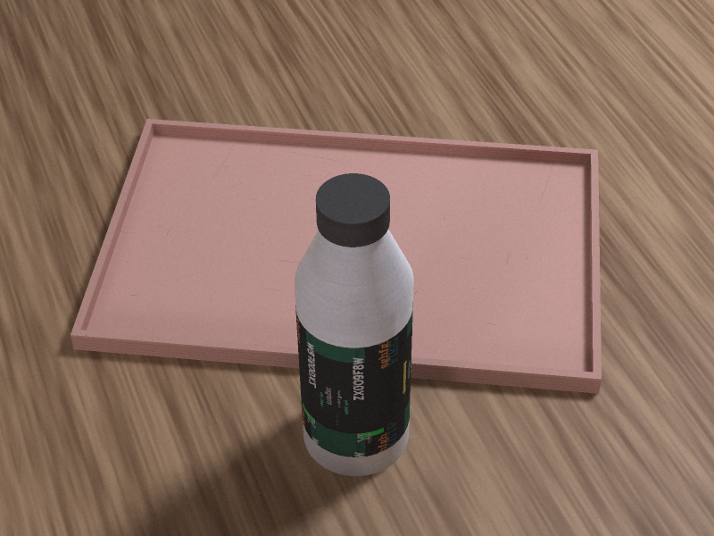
<question>The tray near 254,221 or the bottle near 354,330, which one's closer?</question>
<answer>Going with the bottle.</answer>
<question>How far off is the bottle near 354,330 from the tray near 254,221?</question>
<answer>Roughly 0.206 meters.</answer>
<question>What's the depth of the point at 350,303 in this frame?</question>
<answer>Maybe 0.549 meters.</answer>
